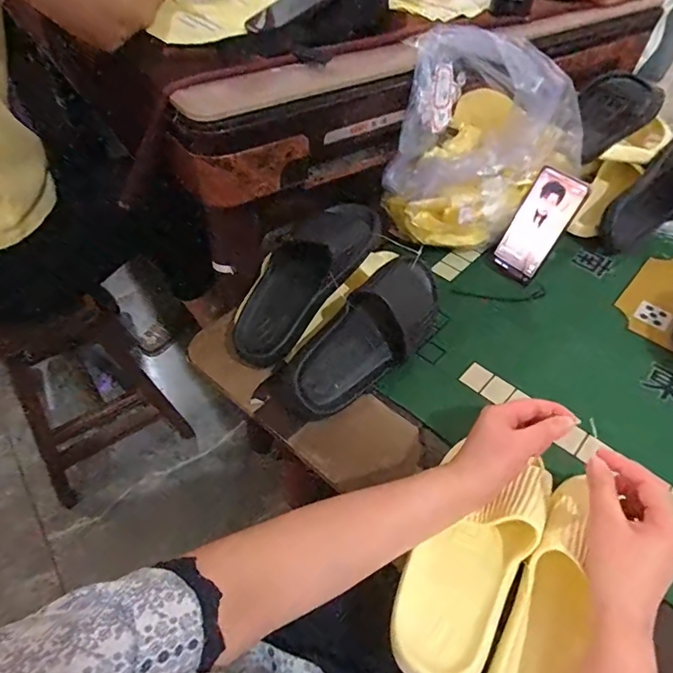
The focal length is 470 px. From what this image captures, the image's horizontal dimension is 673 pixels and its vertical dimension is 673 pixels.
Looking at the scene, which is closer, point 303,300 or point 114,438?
point 303,300

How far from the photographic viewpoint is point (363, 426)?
1.837ft

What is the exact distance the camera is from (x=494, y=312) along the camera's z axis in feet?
2.301

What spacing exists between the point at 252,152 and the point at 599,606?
1.837ft

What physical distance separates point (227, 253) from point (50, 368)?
0.543 meters

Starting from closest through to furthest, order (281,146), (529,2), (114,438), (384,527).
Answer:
(384,527) → (281,146) → (529,2) → (114,438)

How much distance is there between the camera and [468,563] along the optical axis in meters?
0.444

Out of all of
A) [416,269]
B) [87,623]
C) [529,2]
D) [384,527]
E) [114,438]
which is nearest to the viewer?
[87,623]

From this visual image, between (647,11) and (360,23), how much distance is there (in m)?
0.576

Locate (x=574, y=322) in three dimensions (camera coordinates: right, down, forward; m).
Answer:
(0.346, -0.021, 0.692)

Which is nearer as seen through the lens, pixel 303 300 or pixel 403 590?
pixel 403 590

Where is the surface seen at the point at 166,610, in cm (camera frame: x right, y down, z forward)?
(-10.9, 17.5, 30.3)

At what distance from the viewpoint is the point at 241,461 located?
108.8 centimetres

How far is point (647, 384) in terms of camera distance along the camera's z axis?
618mm

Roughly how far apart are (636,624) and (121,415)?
3.090 ft

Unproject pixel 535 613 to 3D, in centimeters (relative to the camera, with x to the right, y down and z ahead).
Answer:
(17.4, 24.2, 41.7)

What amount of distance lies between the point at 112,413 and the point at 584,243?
37.65 inches

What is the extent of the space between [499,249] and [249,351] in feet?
1.389

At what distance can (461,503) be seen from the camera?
0.425 meters

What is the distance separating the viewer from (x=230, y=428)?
1.137 meters

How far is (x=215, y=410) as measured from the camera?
113.7cm

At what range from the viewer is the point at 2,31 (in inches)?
25.30
